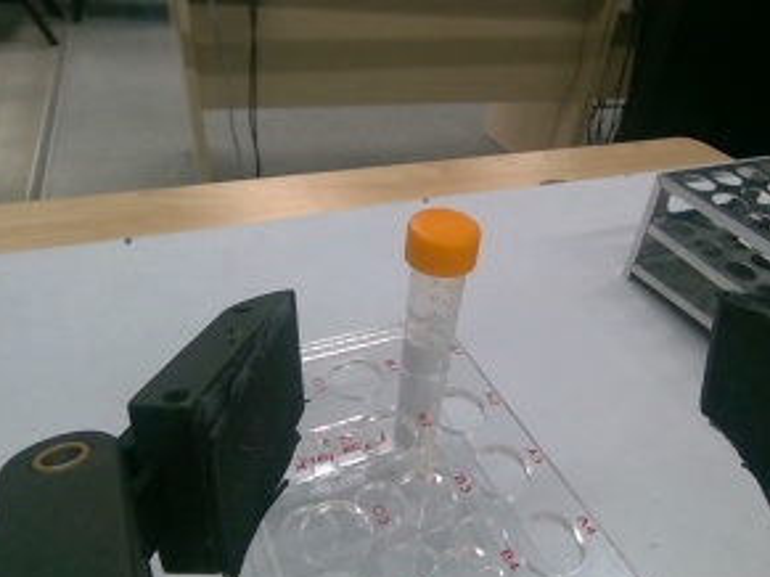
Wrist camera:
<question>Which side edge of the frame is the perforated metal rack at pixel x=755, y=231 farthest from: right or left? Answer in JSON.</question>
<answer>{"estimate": "left"}</answer>
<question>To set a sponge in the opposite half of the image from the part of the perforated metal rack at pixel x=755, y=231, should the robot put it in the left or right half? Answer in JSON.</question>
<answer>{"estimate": "left"}</answer>
